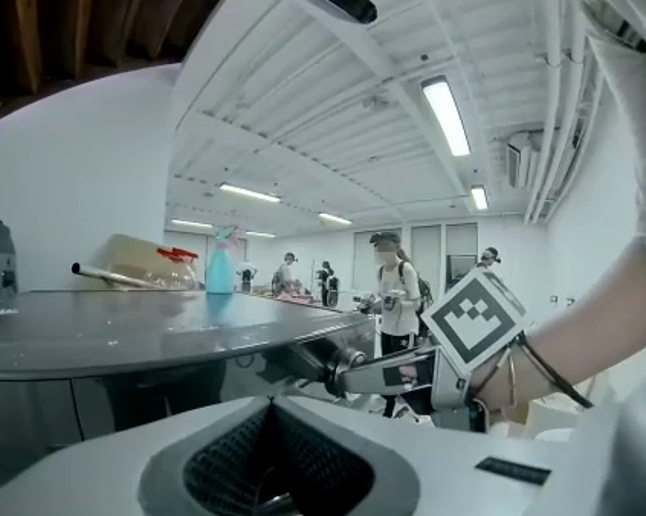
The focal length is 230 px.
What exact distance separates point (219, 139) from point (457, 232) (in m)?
4.889

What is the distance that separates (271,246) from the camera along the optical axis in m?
5.581

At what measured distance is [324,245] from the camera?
208.41 inches

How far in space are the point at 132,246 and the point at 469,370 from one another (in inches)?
64.17

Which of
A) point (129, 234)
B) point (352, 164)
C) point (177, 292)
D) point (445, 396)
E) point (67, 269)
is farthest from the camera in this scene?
point (352, 164)

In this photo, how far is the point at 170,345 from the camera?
14.8 centimetres

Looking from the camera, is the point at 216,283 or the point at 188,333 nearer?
the point at 188,333

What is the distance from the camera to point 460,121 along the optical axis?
5.930ft

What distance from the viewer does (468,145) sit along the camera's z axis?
2167mm

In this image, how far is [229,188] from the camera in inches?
139.74

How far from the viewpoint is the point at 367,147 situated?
3071 millimetres

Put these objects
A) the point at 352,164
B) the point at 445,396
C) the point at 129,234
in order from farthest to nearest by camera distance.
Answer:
the point at 352,164 > the point at 129,234 > the point at 445,396

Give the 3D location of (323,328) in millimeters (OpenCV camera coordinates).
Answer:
(2, 83, 264)

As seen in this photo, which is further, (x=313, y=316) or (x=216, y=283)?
(x=216, y=283)

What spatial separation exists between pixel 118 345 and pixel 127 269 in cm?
129.2

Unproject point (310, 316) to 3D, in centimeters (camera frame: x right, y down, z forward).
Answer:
(-1.7, 9.0, 34.6)

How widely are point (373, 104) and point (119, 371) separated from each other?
7.070ft

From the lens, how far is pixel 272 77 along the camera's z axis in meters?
1.791

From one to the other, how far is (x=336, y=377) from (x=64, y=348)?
0.884 feet

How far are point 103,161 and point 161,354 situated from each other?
1698 mm

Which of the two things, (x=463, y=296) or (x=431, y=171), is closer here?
(x=463, y=296)

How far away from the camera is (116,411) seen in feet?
0.292

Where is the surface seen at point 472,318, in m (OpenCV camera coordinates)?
(0.126, 0.047, 0.179)
